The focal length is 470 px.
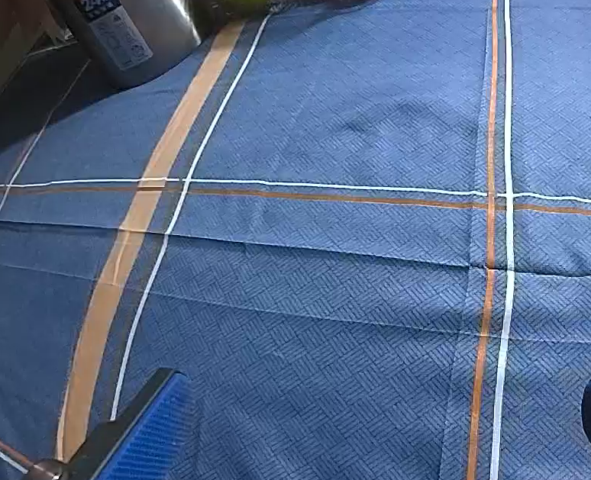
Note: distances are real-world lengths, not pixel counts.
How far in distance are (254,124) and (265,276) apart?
4.61 inches

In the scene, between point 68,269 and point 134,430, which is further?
point 68,269

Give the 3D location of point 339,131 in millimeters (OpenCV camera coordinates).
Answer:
(26, -67, 283)

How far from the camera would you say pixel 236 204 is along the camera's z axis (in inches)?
11.08

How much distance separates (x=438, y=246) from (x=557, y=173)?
7.8cm

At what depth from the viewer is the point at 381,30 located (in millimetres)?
322

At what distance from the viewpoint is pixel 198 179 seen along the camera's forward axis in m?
0.30

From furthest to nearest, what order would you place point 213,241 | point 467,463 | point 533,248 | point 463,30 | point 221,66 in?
point 221,66, point 463,30, point 213,241, point 533,248, point 467,463

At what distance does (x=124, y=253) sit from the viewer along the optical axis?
29.5cm

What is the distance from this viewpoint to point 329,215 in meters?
0.25

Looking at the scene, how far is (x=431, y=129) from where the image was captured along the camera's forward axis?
261 mm

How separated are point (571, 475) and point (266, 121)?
0.890ft

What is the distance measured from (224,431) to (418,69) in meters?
0.25

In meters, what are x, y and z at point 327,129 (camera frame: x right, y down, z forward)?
(0.019, -0.069, 0.287)

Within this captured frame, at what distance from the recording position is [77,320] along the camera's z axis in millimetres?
283

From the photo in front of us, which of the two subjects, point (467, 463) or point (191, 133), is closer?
point (467, 463)

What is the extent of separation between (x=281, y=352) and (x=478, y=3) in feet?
0.94

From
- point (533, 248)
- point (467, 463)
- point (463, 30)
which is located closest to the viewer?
point (467, 463)

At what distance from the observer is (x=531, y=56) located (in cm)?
26.4

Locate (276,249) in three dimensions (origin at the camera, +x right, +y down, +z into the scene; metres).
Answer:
(-0.011, 0.005, 0.255)

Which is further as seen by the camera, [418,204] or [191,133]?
[191,133]

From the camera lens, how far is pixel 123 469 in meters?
0.08

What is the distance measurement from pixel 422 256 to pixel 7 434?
297mm
